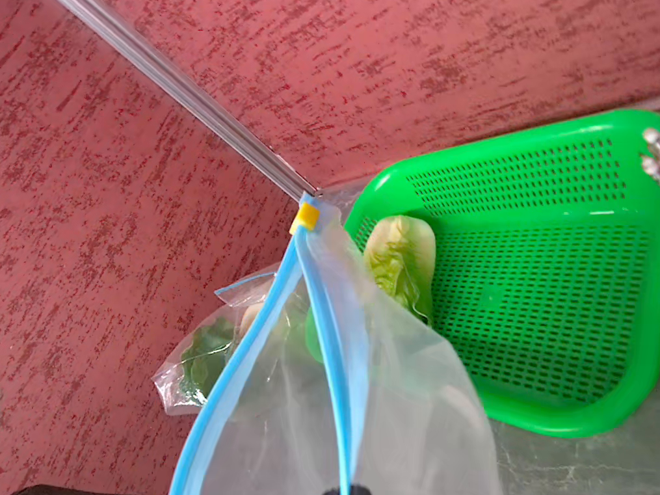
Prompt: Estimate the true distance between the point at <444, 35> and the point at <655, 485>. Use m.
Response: approximately 0.469 meters

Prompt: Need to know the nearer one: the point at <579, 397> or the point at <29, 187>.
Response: the point at <579, 397>

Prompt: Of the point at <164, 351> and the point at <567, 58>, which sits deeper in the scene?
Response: the point at <164, 351>

